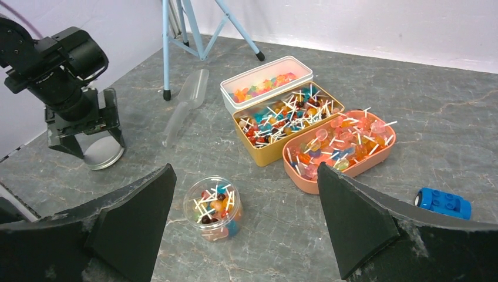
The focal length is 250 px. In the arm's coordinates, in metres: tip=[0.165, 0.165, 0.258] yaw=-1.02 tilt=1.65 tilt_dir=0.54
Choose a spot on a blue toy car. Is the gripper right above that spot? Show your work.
Blue toy car: at (447, 204)
Spot straight below the gripper: below the picture
Offset right in the picture ≈ 0.243 m
Offset up in the picture ≈ 0.086 m
Picture right, in the arm's axes = (cos(yaw), sin(yaw)) = (cos(-1.02), sin(-1.02)) = (0.523, -0.852)
Picture up, in the arm's axes = (-sin(yaw), cos(yaw)) = (0.852, 0.523)
Move = offset right * picture right + offset up * picture up = 0.243 * (0.523, -0.852) + 0.086 * (0.852, 0.523) = (0.200, -0.162) m
Target = tip + move = (0.165, 0.165) + (0.200, -0.162) = (0.365, 0.003) m
Length of the move = sqrt(0.200^2 + (-0.162)^2) = 0.257 m
Lined up (within 0.02 m)? 0.257 >= 0.02, so no
